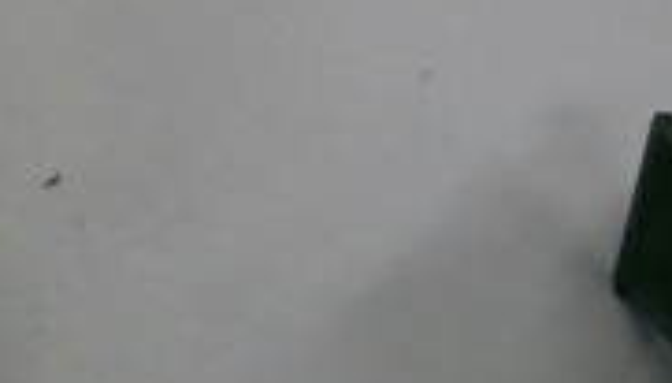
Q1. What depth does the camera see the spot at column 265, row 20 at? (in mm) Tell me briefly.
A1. In camera coordinates, the spot at column 265, row 20 has a depth of 111 millimeters.

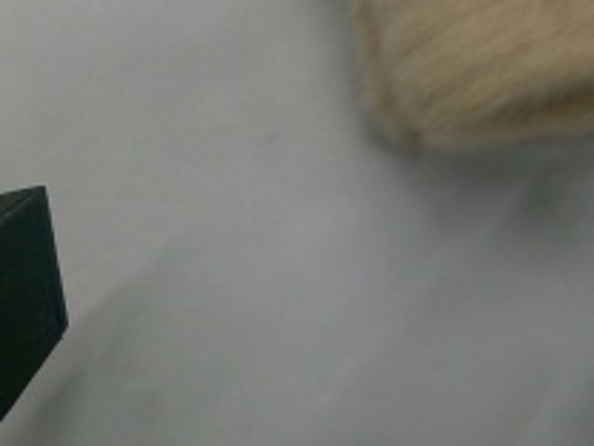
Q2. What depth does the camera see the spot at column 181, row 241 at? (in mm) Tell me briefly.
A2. In camera coordinates, the spot at column 181, row 241 has a depth of 118 millimeters.

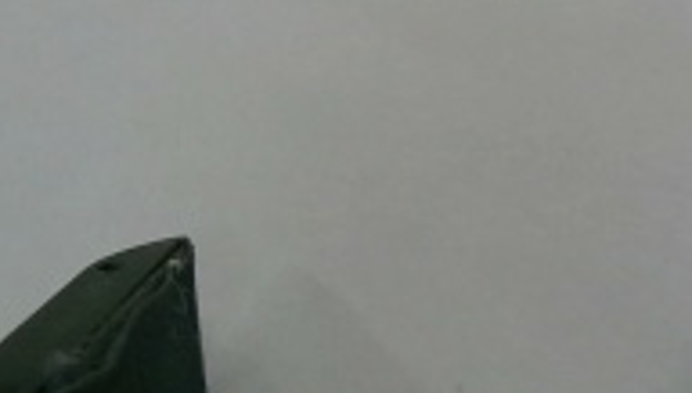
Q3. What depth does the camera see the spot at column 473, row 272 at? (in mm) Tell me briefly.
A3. In camera coordinates, the spot at column 473, row 272 has a depth of 110 millimeters.

